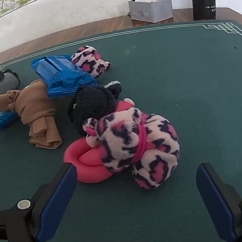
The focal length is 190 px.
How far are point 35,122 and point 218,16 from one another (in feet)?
1.765

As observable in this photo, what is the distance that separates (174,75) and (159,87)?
34 millimetres

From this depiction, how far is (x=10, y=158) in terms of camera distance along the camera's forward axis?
0.205 meters

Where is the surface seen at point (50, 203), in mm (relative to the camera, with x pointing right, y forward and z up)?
(-32, 76, -37)

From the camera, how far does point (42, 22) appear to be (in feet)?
1.971

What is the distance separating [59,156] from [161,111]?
0.119 meters

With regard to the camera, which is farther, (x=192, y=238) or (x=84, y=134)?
(x=84, y=134)

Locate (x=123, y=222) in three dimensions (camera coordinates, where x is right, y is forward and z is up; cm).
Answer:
(0.1, 13.1, -7.7)

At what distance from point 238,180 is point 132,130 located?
0.323ft

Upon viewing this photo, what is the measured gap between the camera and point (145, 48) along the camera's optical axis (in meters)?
0.334

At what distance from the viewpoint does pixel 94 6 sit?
1.861ft

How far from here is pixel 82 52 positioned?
24.1cm

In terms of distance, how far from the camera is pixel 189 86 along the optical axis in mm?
229

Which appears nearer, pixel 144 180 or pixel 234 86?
pixel 144 180

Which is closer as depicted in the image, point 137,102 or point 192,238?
point 192,238

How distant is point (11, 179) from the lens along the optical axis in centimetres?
18.2

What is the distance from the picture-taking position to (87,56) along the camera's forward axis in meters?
0.242

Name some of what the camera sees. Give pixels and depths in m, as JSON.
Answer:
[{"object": "leopard sock", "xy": [140, 143], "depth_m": 0.128}]
